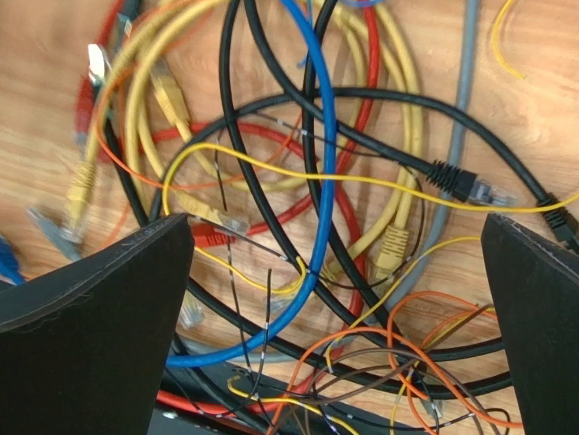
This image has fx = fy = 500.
**Question:** Turn this picture through a full turn: is the yellow plug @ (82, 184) then on the left or right of it?
**Answer:** left

**Question:** Which side of the yellow plug is its near side to the gripper, right or left, as the camera sees it?
**Answer:** right

